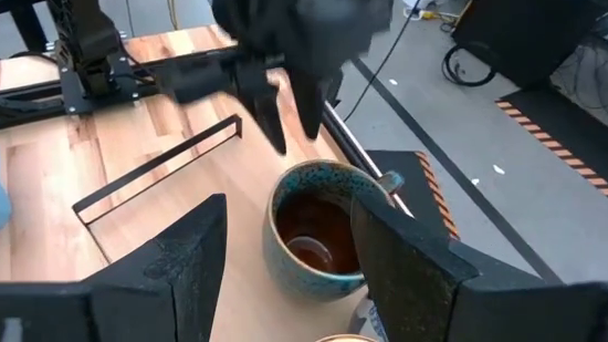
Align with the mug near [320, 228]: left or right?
right

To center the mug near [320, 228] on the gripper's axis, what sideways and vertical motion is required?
Shift 4.6 cm to the right and 13.7 cm down.

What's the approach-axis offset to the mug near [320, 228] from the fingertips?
Looks like 19.4 cm.

